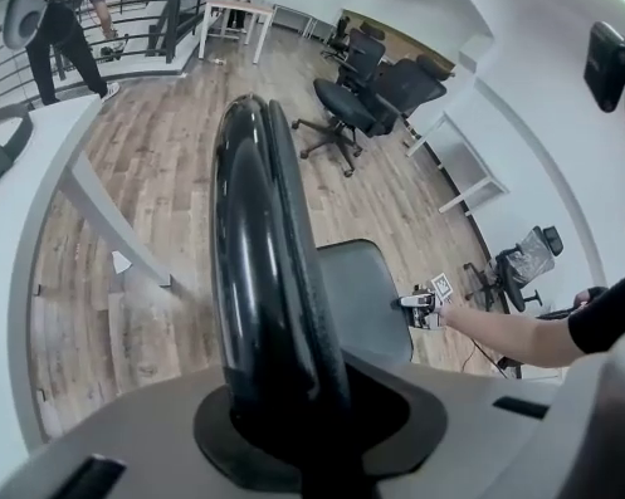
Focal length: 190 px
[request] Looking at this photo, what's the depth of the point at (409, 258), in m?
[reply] 1.387 m
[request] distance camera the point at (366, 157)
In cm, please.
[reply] 174.4 cm
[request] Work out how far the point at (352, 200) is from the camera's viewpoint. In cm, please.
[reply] 138.0 cm
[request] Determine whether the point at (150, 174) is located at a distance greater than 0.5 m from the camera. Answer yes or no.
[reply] yes
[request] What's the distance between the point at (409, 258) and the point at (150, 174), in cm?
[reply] 181.9 cm
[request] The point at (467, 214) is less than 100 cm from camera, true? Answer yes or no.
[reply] no
